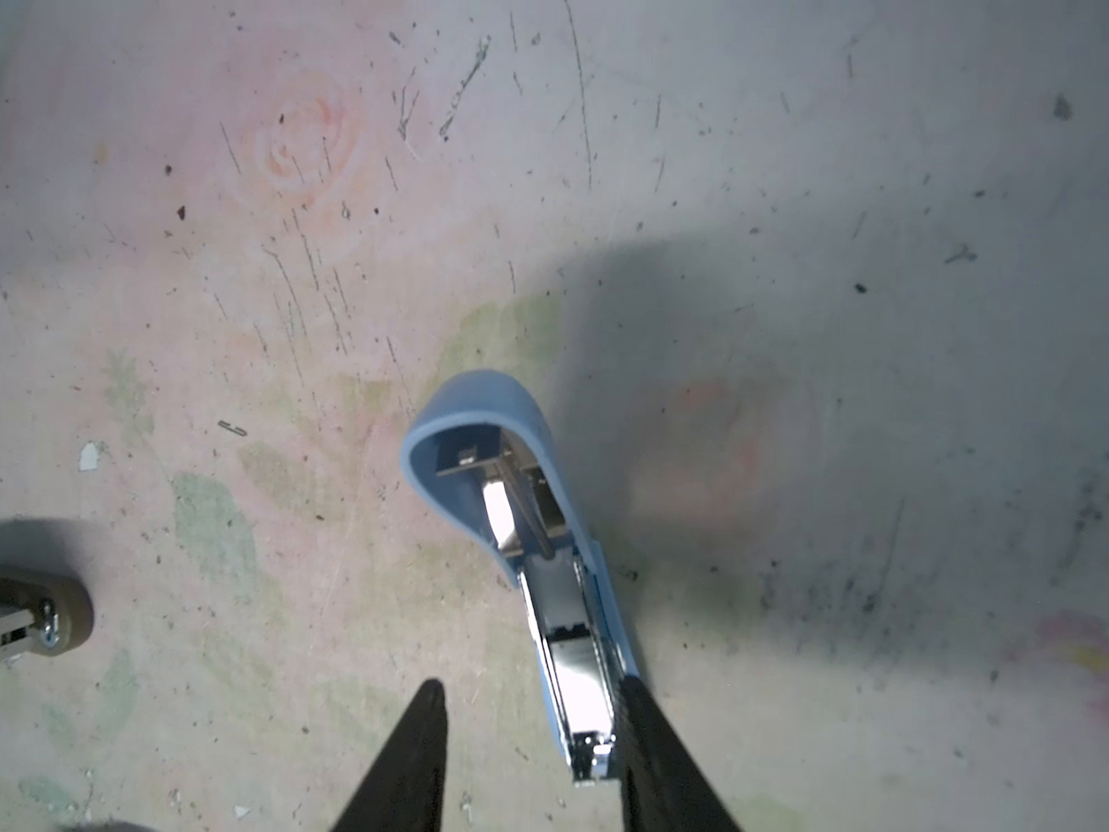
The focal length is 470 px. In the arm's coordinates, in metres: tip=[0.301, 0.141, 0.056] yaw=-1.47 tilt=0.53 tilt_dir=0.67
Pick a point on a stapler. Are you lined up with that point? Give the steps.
Stapler: pixel (574, 649)
Spot straight below the gripper: (552, 641)
Error right in the picture ≈ 0.006 m
Error up in the picture ≈ -0.001 m
Picture right, in the arm's axes = (cos(yaw), sin(yaw)) = (cos(-1.47), sin(-1.47)) = (0.101, -0.995)
Picture up, in the arm's axes = (-sin(yaw), cos(yaw)) = (0.995, 0.101)
Move = error right × picture right + error up × picture up = 0.006 × (0.101, -0.995) + (-0.001) × (0.995, 0.101) = (0.000, -0.006) m
New position = tip + move = (0.301, 0.141) + (0.000, -0.006) = (0.301, 0.135) m
Length of the move = √(0.000² + (-0.006)²) = 0.006 m
Lined up (within 0.02 m)? 0.006 < 0.02, so yes
